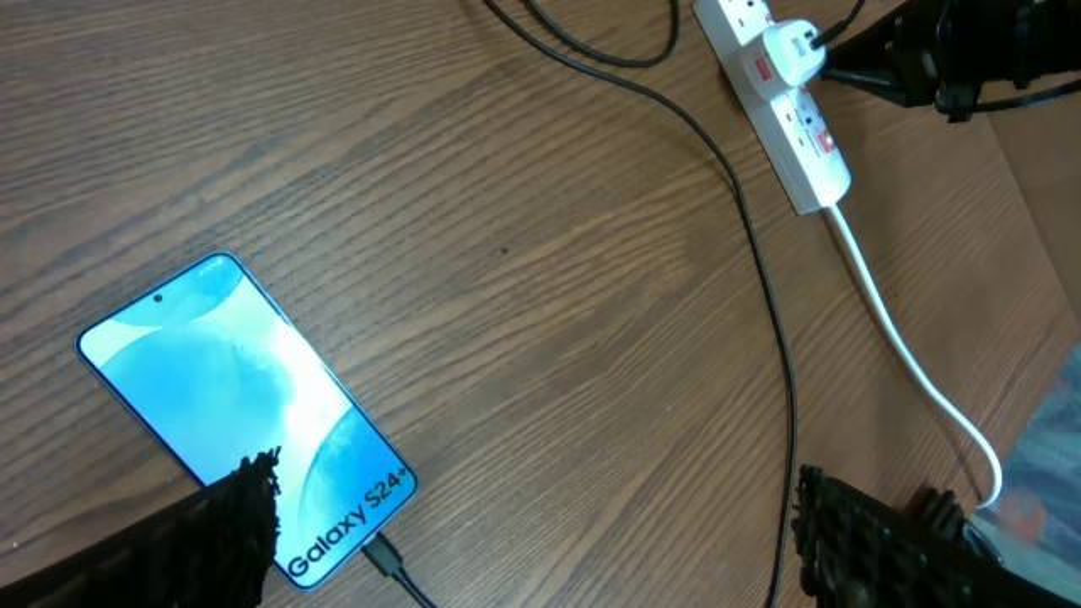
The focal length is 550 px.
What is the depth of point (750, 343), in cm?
42.8
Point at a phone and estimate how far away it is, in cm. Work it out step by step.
Position in the image: (200, 355)
Opposite edges: (147, 294), (362, 544)
Apparent size = √((362 − 147)² + (544 − 294)²) = 330 px
True size ≈ 15.6 cm
Depth = focal length × true size / apparent size = 550 × 15.6 / 330 = 26.0 cm
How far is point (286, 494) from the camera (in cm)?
26.2
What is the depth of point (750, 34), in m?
0.444
